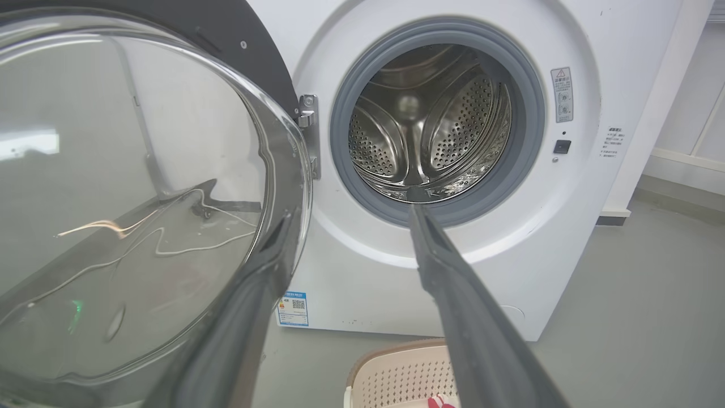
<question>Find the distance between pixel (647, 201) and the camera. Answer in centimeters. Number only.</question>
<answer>133.2</answer>
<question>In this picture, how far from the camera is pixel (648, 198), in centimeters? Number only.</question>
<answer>135.5</answer>
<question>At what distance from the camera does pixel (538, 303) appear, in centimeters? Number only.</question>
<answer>58.2</answer>
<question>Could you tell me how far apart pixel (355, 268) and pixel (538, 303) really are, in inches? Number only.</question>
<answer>15.8</answer>
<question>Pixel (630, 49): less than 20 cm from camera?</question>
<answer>No</answer>
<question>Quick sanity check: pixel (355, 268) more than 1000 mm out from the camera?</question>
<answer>No</answer>
